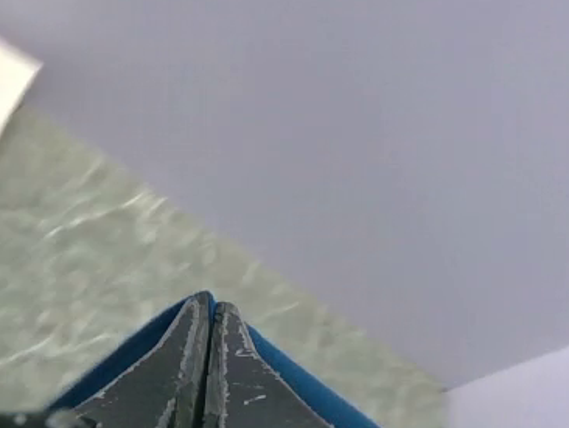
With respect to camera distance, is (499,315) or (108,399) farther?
(499,315)

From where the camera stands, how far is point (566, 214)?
84.2cm

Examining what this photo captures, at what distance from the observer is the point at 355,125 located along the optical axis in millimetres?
752

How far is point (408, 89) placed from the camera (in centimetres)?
71.4

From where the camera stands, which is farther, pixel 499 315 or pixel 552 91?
pixel 499 315

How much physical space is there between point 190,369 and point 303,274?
0.859 meters

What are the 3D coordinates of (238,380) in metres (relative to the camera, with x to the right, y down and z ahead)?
(-0.007, 0.026, 0.093)

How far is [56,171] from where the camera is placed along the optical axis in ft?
2.356

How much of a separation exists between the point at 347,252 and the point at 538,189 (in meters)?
0.272

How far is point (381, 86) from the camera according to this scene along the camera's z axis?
0.712 m

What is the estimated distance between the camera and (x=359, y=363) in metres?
0.993

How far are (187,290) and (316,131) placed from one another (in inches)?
10.25

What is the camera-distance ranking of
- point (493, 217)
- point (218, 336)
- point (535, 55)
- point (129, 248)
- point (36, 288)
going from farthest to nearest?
point (493, 217) → point (129, 248) → point (535, 55) → point (36, 288) → point (218, 336)

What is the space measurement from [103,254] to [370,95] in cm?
36.5

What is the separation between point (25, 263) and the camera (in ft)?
2.046

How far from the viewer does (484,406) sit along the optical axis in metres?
1.102

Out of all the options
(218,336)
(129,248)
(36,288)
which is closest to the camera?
(218,336)

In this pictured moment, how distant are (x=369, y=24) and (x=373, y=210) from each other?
0.277 m

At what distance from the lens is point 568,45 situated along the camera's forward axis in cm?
66.9

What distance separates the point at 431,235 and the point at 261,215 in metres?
0.243

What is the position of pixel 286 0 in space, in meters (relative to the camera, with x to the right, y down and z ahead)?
(0.002, -0.220, 0.643)

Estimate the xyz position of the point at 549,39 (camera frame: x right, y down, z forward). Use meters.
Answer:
(0.277, -0.182, 0.664)

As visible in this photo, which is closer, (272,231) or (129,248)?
(129,248)
